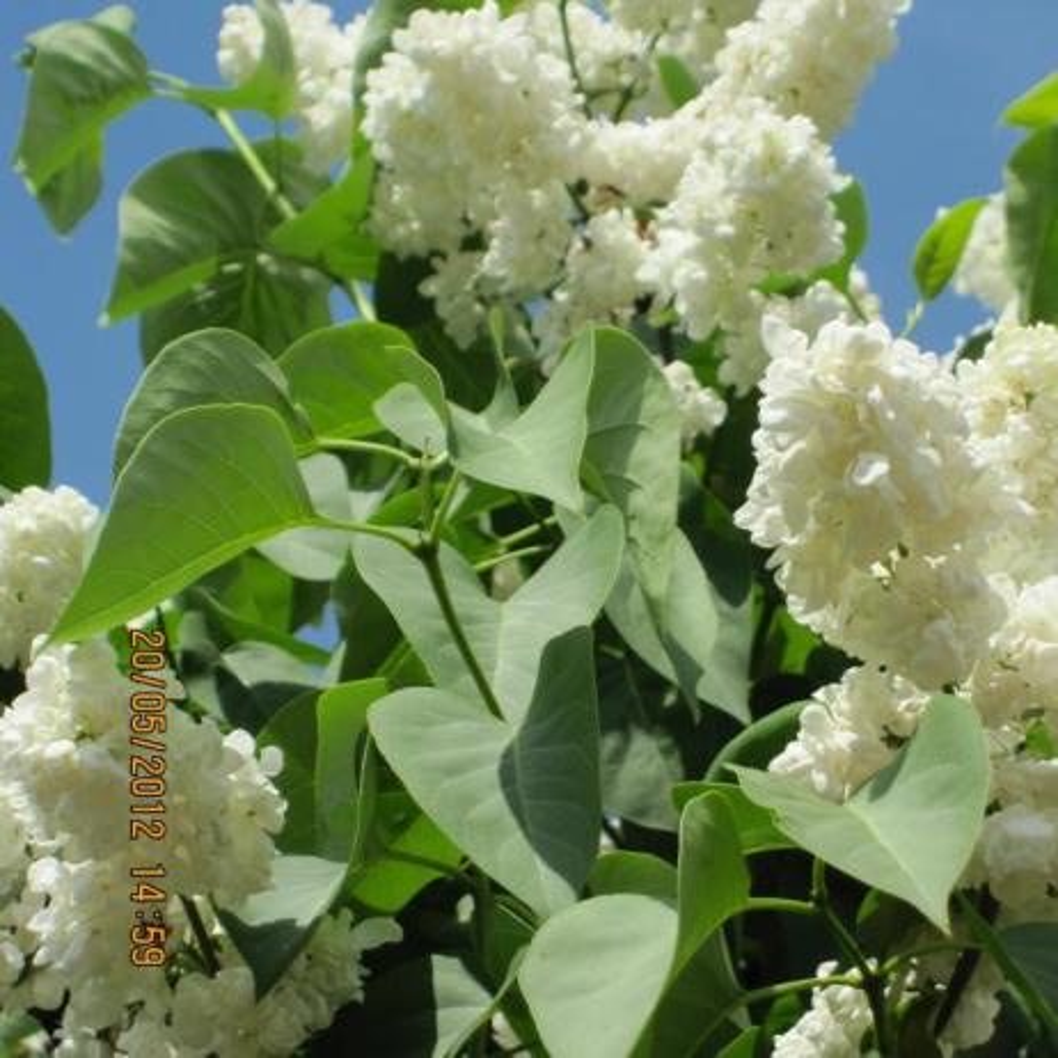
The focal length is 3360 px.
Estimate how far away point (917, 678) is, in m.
1.058
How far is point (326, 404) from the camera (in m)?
1.338
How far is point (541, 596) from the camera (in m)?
1.188
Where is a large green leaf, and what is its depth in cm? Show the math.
Pixel: (509, 775)
Edge pixels: (447, 692), (582, 885)
Size in the image = sqrt((582 - 447)^2 + (885 - 692)^2) = 236 px
Real size ≈ 7.5 cm
Distance = focal length * real size / size in the image = 3360 * 7.5 / 236 = 106.8 cm
